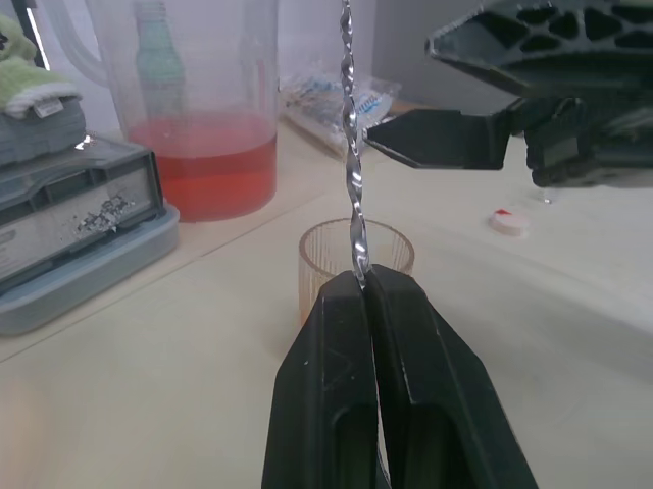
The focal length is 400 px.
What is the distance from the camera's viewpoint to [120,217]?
1.142 feet

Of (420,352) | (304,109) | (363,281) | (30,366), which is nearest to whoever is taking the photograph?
(420,352)

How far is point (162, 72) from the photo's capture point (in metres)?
0.347

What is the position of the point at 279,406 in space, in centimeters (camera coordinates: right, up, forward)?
(-0.7, -2.4, 6.0)

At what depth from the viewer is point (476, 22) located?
10.6 centimetres

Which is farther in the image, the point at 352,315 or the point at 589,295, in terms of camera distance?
the point at 589,295

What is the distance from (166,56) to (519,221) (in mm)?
384

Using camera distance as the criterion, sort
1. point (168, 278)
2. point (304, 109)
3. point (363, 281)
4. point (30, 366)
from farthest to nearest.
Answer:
point (304, 109), point (168, 278), point (30, 366), point (363, 281)

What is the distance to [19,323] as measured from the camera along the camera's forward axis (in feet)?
0.926

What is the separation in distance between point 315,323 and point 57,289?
0.974ft

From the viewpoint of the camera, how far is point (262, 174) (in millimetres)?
444

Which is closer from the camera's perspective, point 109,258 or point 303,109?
point 109,258

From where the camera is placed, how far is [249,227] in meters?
0.426

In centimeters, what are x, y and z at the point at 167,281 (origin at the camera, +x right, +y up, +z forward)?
(-13.5, -3.2, 35.0)

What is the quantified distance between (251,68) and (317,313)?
0.364 meters

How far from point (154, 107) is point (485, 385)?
381mm

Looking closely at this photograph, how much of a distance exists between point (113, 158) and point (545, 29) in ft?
1.082

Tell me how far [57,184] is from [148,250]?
0.087 metres

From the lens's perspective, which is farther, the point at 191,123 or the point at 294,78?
the point at 294,78

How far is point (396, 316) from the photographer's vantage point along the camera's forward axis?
6.9 centimetres

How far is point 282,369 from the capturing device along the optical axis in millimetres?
66

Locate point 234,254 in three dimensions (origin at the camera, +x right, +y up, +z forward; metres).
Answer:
(-0.085, -0.008, 0.387)

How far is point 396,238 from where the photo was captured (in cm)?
25.0
